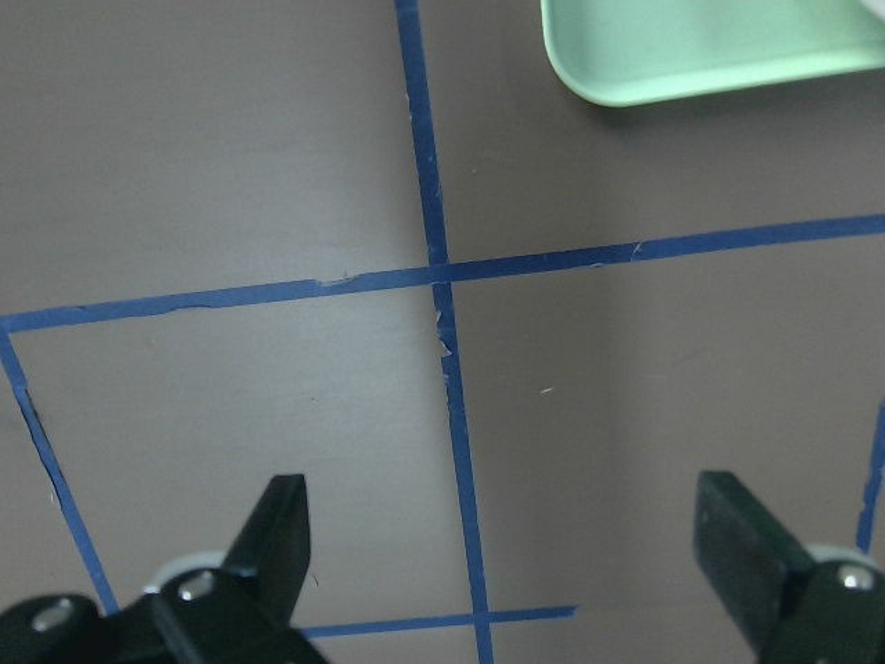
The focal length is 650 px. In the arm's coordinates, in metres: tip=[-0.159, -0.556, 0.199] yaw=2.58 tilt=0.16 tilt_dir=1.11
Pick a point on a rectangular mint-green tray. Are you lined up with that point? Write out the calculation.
Rectangular mint-green tray: pixel (622, 51)
Going straight down, the gripper lands at: (477, 276)
Error right in the picture ≈ 0.066 m
Error up in the picture ≈ 0.105 m
Picture right, in the arm's axes = (cos(yaw), sin(yaw)) = (cos(2.58), sin(2.58)) = (-0.846, 0.533)
Picture up, in the arm's axes = (-sin(yaw), cos(yaw)) = (-0.533, -0.846)
Move = error right · picture right + error up · picture up = 0.066 · (-0.846, 0.533) + 0.105 · (-0.533, -0.846) = (-0.112, -0.054) m
Target = tip + move = (-0.159, -0.556) + (-0.112, -0.054) = (-0.271, -0.610) m
Length of the move = √((-0.112)² + (-0.054)²) = 0.124 m
Lined up (within 0.02 m)? 0.124 ≥ 0.02, so no
